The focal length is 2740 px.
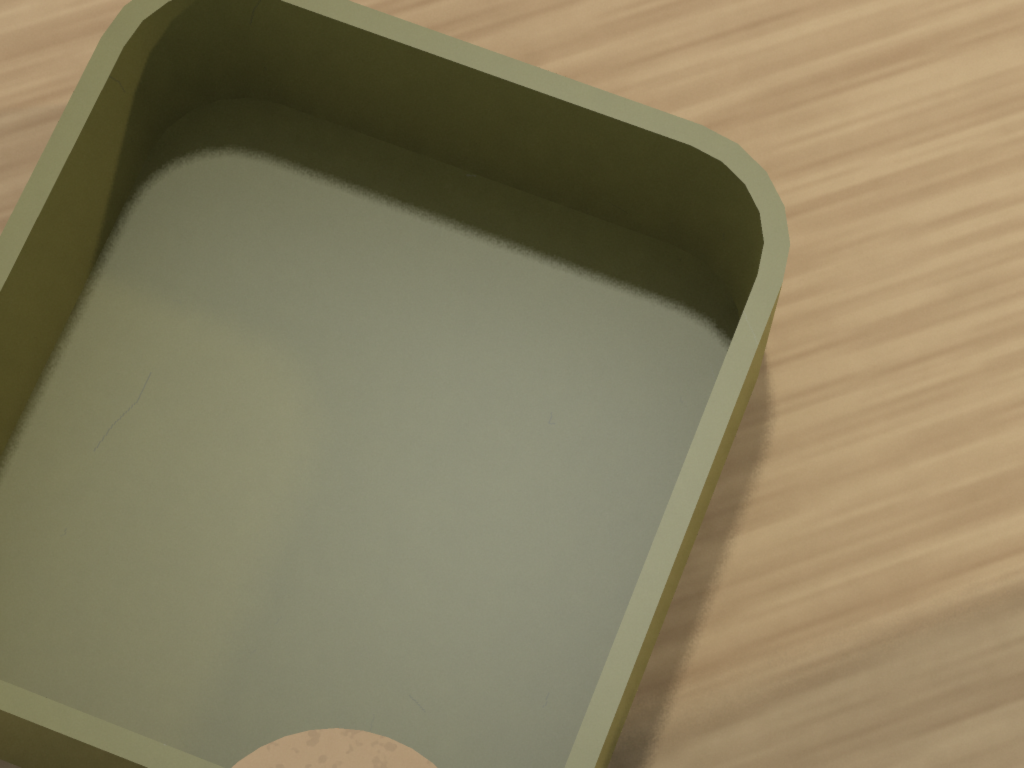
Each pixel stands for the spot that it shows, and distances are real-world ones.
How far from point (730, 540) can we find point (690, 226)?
70mm

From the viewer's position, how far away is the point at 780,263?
1.847 ft

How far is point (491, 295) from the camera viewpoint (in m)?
0.614

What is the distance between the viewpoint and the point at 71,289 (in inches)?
23.83

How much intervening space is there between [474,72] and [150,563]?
0.413 feet

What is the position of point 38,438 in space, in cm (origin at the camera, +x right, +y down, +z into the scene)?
(-10.4, 1.2, 60.0)

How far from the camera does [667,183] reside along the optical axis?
59.3 cm

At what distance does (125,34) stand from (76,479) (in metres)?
0.097

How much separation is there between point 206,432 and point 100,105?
0.248ft

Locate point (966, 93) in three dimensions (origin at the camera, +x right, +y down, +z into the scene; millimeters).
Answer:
(106, -68, 638)

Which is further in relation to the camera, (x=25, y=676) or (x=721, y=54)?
(x=721, y=54)

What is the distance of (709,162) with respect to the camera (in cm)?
57.5

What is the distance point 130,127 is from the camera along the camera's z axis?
1.984 feet

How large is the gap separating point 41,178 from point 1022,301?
220 millimetres

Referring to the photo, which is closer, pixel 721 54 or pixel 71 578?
pixel 71 578

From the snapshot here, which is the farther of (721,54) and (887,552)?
(721,54)

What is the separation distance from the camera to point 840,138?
633 mm

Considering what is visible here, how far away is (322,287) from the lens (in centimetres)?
61.4

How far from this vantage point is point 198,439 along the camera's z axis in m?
0.600

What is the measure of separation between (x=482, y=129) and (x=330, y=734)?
0.344 meters

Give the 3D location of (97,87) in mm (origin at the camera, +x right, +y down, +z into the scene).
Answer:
(-87, -62, 576)
